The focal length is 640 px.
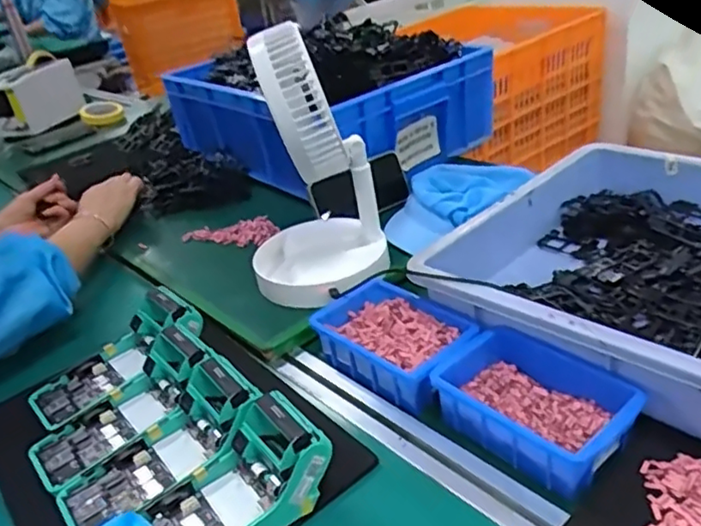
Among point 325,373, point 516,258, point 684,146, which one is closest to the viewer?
point 325,373

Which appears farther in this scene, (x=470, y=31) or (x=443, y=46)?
(x=470, y=31)

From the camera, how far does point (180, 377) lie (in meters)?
0.563

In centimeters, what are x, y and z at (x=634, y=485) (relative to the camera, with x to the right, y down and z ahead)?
(20.2, 15.8, 45.5)

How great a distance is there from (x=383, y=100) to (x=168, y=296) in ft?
1.219

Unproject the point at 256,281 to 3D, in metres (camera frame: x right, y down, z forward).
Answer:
(-0.106, 0.021, 0.716)

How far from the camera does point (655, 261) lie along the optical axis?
0.637 metres

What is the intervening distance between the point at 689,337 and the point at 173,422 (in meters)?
0.451

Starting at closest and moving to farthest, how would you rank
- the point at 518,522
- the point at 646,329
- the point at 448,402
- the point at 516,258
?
the point at 518,522, the point at 448,402, the point at 646,329, the point at 516,258

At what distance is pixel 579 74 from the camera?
1.394m

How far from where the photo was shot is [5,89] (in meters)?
1.203

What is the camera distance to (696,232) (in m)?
0.679

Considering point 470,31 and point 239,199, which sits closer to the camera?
point 239,199

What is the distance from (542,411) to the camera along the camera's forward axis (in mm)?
525

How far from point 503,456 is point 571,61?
110.5 centimetres

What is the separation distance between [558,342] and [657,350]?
80 millimetres

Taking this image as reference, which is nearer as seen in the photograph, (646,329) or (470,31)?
(646,329)

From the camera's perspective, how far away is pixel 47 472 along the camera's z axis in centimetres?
53.8

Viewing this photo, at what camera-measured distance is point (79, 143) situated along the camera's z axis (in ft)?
4.251

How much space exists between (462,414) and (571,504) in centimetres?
10.4

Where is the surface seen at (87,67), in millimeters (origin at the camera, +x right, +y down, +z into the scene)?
(-743, -554, 1807)

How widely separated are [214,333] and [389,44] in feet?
1.607

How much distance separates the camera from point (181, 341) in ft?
1.931
